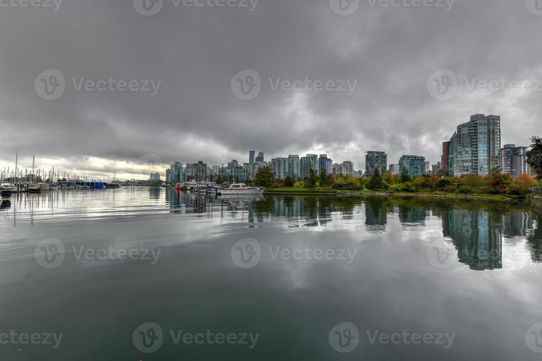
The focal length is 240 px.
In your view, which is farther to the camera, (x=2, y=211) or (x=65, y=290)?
(x=2, y=211)

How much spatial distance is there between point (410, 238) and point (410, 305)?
25.2ft

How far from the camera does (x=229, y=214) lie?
73.2 feet

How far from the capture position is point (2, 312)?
17.0ft

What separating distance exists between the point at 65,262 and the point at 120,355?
20.4 ft

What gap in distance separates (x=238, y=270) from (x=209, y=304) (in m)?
2.27

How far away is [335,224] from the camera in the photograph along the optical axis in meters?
16.7

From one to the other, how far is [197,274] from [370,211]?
2202 cm

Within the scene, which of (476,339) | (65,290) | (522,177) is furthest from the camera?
(522,177)

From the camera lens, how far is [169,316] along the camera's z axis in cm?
511

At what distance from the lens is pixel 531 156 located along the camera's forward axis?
33219 millimetres

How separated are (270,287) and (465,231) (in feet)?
46.5

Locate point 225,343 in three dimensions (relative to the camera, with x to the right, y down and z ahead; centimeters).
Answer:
(-84, 305, 444)

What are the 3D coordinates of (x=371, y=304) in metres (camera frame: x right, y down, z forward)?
(2.41, 2.99, 5.72)

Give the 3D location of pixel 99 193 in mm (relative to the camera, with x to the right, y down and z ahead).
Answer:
(-51218, 3808, 71188)

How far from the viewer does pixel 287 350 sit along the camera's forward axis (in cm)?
425

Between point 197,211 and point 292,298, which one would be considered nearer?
point 292,298

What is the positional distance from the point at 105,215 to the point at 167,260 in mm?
15120

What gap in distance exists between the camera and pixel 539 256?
9.40 meters

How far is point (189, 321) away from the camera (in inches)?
195

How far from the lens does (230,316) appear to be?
202 inches

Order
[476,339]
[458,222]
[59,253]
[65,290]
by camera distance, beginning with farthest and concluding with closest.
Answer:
[458,222] > [59,253] > [65,290] > [476,339]
